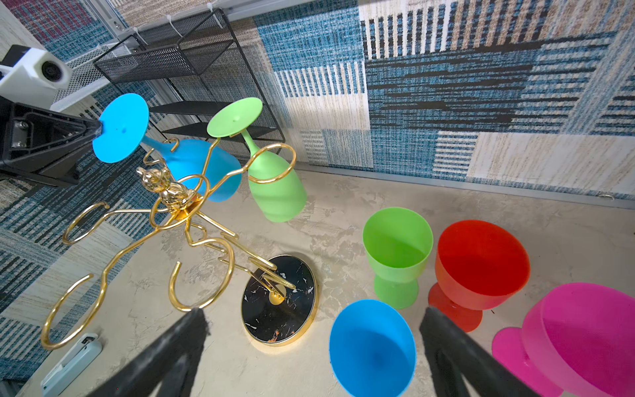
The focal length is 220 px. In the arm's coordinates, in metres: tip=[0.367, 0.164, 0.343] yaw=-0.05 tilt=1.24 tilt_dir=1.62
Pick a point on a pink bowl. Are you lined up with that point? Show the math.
Pink bowl: pixel (578, 327)
Where the gripper would land, going straight down: (364, 383)
Error right in the image ≈ 0.224 m
Error up in the image ≈ 0.037 m
Image right, in the arm's axes = (cos(yaw), sin(yaw)) = (cos(-0.05), sin(-0.05)) = (0.999, -0.050)
Image up, in the arm's axes = (-sin(yaw), cos(yaw)) = (0.050, 0.999)
Move = error right × image right + error up × image up = 0.224 × (0.999, -0.050) + 0.037 × (0.050, 0.999) = (0.226, 0.026) m
Target = tip + move = (0.367, 0.164) + (0.226, 0.026) = (0.593, 0.190) m
Distance to move = √(0.226² + 0.026²) = 0.227 m
Lined up (within 0.02 m)? 0.227 ≥ 0.02, so no
